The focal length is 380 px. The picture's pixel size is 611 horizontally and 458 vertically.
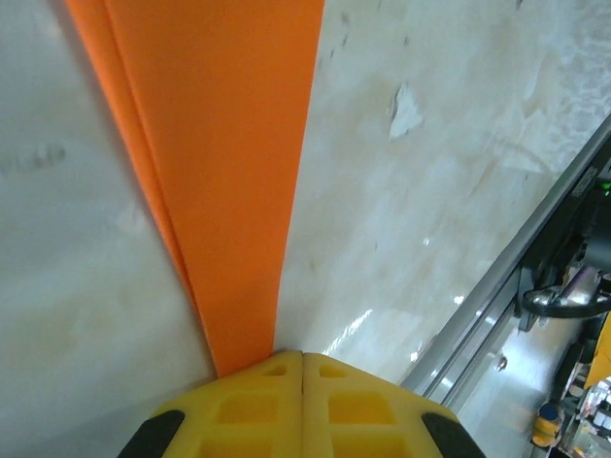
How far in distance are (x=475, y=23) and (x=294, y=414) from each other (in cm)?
11.3

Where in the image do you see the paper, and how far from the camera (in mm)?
[228, 162], 63 mm

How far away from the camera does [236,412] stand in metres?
0.07

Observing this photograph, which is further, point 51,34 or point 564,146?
point 564,146

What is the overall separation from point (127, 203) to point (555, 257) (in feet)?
0.92

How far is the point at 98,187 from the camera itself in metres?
0.05

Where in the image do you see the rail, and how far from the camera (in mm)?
[496,276], 203 mm

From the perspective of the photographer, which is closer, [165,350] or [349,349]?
[165,350]

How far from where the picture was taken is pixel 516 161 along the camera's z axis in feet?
0.55

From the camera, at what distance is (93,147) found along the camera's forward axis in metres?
0.05

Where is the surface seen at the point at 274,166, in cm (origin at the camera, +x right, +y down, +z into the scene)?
(-0.6, -1.2, 7.1)

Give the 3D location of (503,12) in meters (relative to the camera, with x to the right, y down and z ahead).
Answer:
(0.062, -0.068, 0.120)

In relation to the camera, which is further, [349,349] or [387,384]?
[349,349]

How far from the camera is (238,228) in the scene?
68 millimetres

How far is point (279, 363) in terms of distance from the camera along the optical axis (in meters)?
0.08

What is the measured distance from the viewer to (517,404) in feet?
1.26

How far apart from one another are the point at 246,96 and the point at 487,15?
0.298 feet

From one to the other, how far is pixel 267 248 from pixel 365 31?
0.161 ft

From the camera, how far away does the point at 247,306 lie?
7.5 cm
